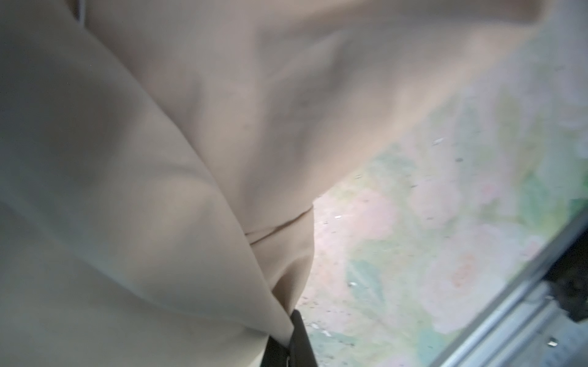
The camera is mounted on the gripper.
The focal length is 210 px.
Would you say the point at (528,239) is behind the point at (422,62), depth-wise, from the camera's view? yes
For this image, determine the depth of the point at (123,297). 11.0 centimetres
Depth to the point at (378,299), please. 15.7 centimetres
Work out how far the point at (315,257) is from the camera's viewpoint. 13.7 centimetres
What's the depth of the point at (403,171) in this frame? 13.7 centimetres
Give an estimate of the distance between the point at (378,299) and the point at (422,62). 14.9 centimetres
